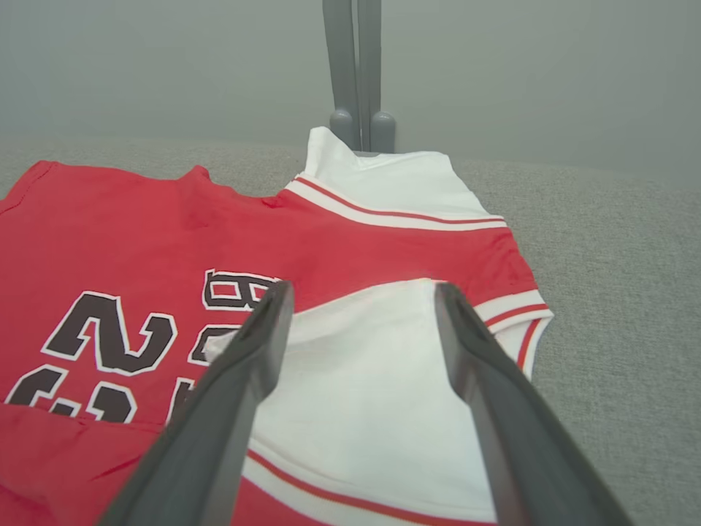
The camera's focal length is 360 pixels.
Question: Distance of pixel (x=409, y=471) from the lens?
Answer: about 154 mm

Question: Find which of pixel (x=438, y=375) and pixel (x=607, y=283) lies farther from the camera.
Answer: pixel (x=607, y=283)

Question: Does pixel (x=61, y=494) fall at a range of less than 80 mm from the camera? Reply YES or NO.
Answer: NO

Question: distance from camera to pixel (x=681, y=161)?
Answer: about 519 mm

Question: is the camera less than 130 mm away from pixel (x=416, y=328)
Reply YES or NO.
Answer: NO

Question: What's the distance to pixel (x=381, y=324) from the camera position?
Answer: about 201 mm

